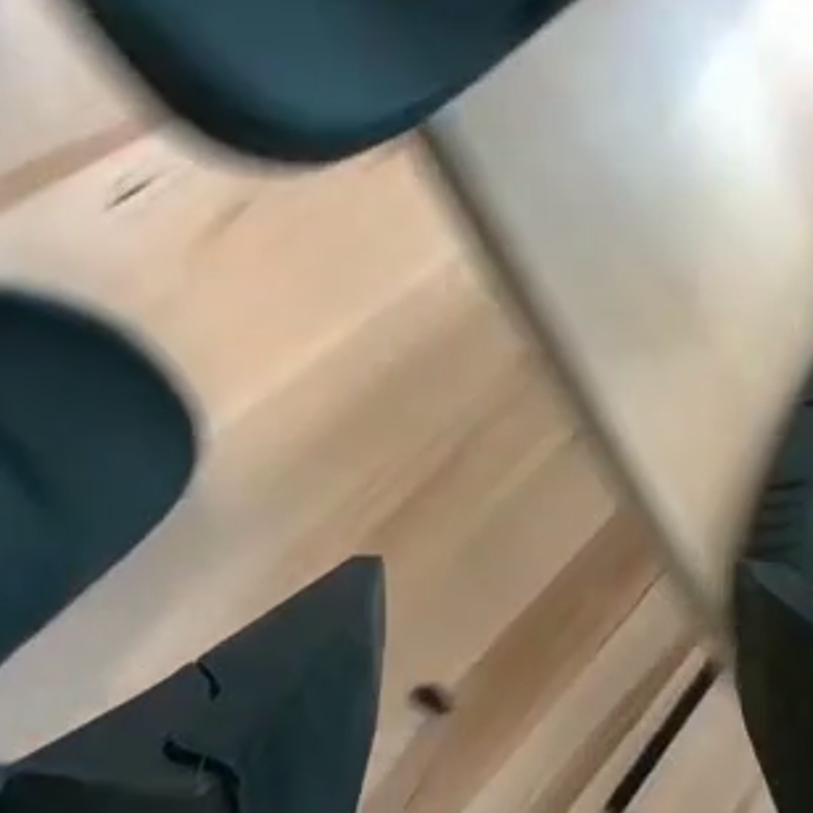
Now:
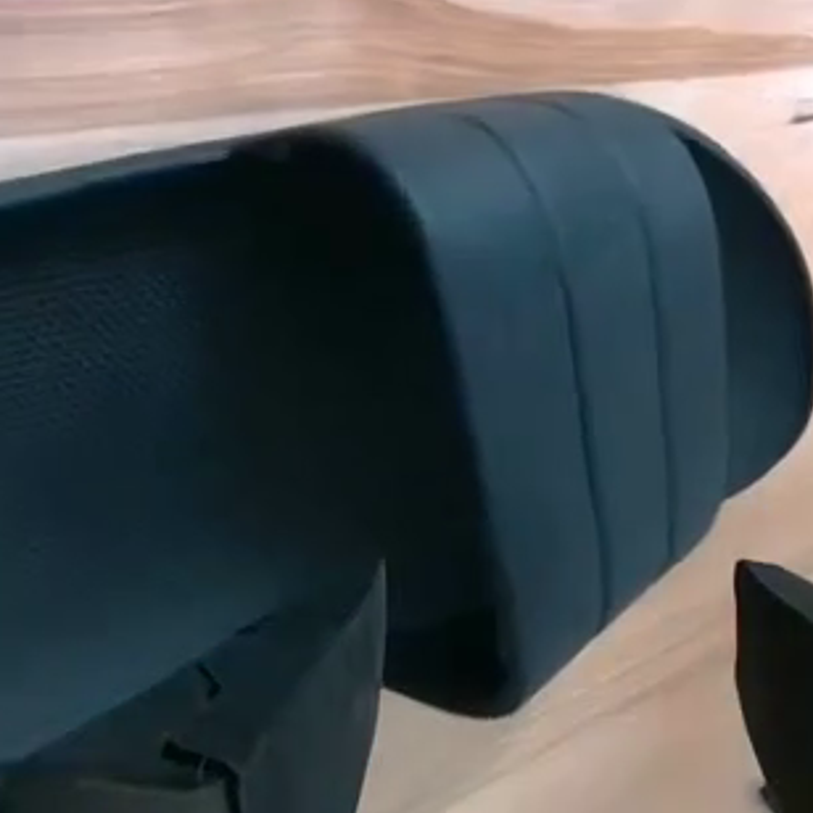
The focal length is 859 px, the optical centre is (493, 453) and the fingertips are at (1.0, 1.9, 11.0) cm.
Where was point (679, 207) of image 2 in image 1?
out of view
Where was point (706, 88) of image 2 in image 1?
[0, 224]
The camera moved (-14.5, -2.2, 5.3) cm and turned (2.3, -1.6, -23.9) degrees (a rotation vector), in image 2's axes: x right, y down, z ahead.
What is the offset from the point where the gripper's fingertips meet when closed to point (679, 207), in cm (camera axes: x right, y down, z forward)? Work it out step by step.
In image 1: out of view, so can't triangulate
Estimated depth ≈ 13.9 cm
Right of the camera = (x − centre x) × depth ÷ focal length = (679 − 493) × 13.9 ÷ 859 = 3.0 cm
Down from the camera = (y − centre y) × depth ÷ focal length = (207 − 453) × 13.9 ÷ 859 = -4.0 cm
From the fingertips = (right, down, depth) − fingertips = (3.0, -4.0, 13.9) − (1.0, 1.9, 11.0) = (2.0, -5.9, 2.9) cm
If I closed now, would that point be between the fingertips? no
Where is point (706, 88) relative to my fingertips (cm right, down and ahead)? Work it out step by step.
In image 1: (0, 224)
Lens distortion: small
Without the rotation = (0, 224) rotated by (-2.3, 1.6, 23.9) degrees = (161, 93)
Disparity in x = 161 − 706 = -545 px
Pixels from centre = 161 − 493 = -332 px
Depth = (focal length × move right − pixels from centre × move ahead) ÷ disparity = (859 × (-14.5) − (-332) × 5.3) ÷ (-545) = (-12455.5 − (-1759.6)) ÷ (-545) = -10695.9 ÷ (-545) = 19.6 cm
Right of the camera = (x − centre x) × depth ÷ focal length = (706 − 493) × 19.6 ÷ 859 = 4.9 cm
Down from the camera = (y − centre y) × depth ÷ focal length = (88 − 453) × 19.6 ÷ 859 = -8.3 cm
From the fingertips = (right, down, depth) − fingertips = (4.9, -8.3, 19.6) − (1.0, 1.9, 11.0) = (3.9, -10.2, 8.6) cm
If I closed now, would that point be between the fingertips? no
